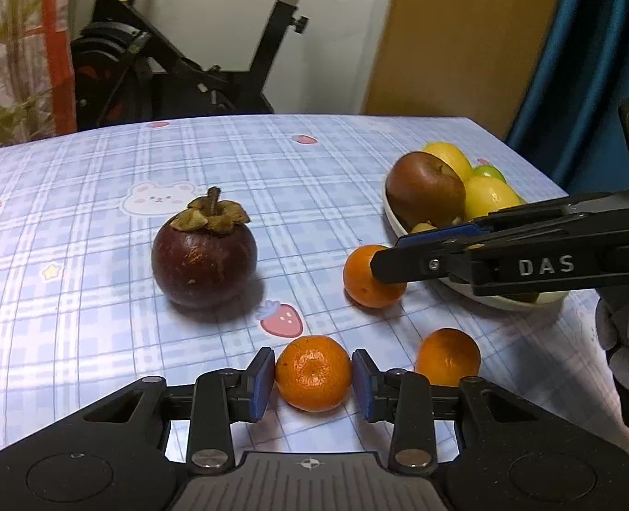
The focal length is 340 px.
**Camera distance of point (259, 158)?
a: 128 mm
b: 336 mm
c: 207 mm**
b

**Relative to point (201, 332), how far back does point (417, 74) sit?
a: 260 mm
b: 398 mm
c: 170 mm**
b

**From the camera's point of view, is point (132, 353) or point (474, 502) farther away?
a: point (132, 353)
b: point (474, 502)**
a

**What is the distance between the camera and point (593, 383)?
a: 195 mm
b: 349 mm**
a

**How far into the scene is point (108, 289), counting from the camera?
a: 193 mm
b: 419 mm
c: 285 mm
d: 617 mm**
a

